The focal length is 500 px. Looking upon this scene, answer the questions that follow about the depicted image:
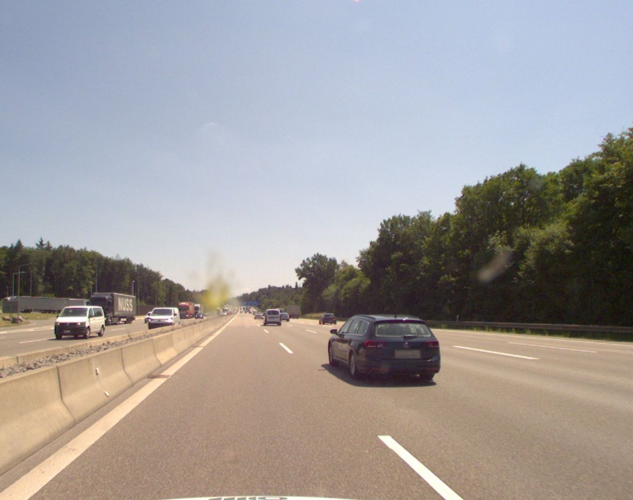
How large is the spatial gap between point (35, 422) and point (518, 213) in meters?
58.1

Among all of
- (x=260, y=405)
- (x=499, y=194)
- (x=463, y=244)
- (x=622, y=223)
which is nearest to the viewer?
(x=260, y=405)

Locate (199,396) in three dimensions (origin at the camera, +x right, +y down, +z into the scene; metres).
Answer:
(-2.13, 2.61, 8.49)

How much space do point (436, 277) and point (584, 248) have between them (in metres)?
29.2

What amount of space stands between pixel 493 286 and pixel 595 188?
13.2 m

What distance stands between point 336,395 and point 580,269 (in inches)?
1565

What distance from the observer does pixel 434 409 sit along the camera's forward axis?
7798 mm

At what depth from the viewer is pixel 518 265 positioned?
4762 centimetres

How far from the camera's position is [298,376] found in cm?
1147

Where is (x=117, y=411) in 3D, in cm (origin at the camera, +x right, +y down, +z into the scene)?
(-312, 247, 711)

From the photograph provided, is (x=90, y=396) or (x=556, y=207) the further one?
(x=556, y=207)

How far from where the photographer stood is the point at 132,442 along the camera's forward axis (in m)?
5.45

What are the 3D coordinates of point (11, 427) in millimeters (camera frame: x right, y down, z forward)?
(-3234, 1836, 4636)

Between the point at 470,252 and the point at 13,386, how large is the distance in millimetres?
59065

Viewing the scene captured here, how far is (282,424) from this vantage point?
21.5ft

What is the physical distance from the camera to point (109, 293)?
59508mm

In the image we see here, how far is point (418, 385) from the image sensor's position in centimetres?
1036

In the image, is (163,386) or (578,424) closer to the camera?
(578,424)

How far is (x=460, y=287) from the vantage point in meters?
61.4

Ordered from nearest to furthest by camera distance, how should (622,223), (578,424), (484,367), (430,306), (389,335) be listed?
(578,424), (389,335), (484,367), (622,223), (430,306)

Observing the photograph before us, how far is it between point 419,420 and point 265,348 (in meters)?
13.7

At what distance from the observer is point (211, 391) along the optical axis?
9212 mm
